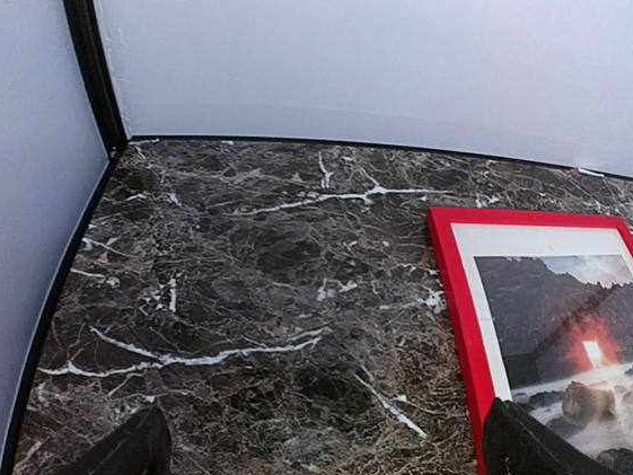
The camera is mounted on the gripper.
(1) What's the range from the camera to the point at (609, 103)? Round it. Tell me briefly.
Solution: Roughly 48 centimetres.
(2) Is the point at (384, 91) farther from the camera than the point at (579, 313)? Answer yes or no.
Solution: yes
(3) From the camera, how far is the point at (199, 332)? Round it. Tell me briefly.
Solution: It's roughly 34 centimetres from the lens.
